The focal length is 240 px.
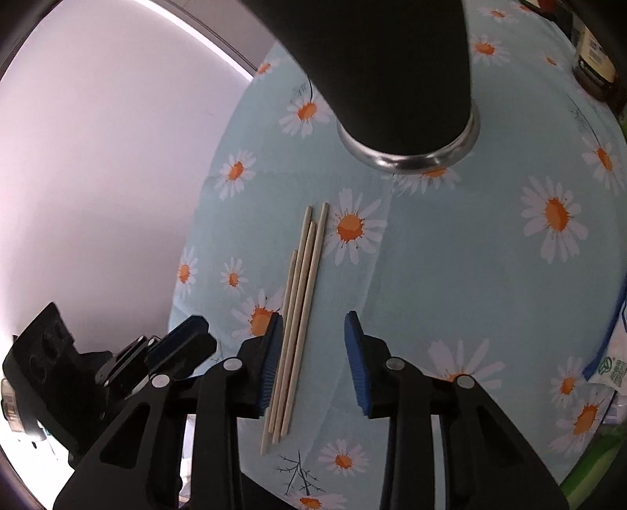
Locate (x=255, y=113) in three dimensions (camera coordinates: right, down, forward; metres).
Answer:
(-0.066, -0.177, 0.246)

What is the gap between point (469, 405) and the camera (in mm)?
53

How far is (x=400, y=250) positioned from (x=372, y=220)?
2.9 centimetres

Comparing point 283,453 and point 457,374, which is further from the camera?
point 283,453

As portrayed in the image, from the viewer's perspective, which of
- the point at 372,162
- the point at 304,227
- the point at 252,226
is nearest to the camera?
the point at 372,162

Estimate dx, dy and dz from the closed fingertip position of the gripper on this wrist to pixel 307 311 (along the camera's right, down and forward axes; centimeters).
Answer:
(-0.4, 0.1, 4.4)

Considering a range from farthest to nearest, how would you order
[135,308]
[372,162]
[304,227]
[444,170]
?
[135,308] > [304,227] > [372,162] > [444,170]

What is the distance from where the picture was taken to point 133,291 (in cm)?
112.4

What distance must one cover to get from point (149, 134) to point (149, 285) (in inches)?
34.35

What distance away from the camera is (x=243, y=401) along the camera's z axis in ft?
0.21

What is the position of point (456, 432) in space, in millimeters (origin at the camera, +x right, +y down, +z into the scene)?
(44, 52, 48)

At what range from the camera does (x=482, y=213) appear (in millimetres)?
124

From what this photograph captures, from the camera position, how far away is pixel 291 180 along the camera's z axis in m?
0.20

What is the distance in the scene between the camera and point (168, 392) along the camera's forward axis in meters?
0.06

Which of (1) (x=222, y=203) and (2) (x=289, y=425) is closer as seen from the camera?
(2) (x=289, y=425)

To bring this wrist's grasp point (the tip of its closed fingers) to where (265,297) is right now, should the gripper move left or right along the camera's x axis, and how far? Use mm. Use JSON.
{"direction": "left", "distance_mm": 39}

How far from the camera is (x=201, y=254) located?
0.25 metres

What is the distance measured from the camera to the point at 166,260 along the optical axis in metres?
1.29

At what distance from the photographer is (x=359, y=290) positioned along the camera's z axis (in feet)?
0.52

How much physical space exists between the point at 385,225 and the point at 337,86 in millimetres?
94

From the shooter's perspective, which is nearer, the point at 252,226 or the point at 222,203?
the point at 252,226

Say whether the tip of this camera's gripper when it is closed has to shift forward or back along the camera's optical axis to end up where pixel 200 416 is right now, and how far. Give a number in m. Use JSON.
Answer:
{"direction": "back", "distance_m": 0.077}

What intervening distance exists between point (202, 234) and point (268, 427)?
21.2 centimetres

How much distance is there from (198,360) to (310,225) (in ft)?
0.41

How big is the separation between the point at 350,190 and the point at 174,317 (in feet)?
0.83

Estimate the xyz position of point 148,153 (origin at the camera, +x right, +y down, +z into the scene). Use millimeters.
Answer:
(-876, -575, 990)

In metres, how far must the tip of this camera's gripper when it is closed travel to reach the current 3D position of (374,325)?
0.05
